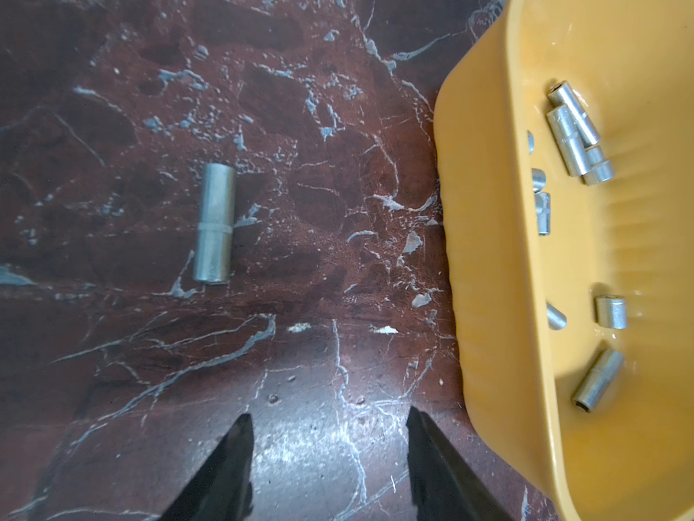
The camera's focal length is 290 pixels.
1. To back off from the slim socket located at 563,96, should the gripper head left or right in the camera's view?
left
2. Sorting by position in the frame with the highest in the image listed first, which of the thin socket located at 606,366 or the slim socket located at 563,96 comes first?
the slim socket
3. Moving the slim socket located at 563,96 the greatest distance sideways to touch a side border, which border, left or right, would it touch?
left
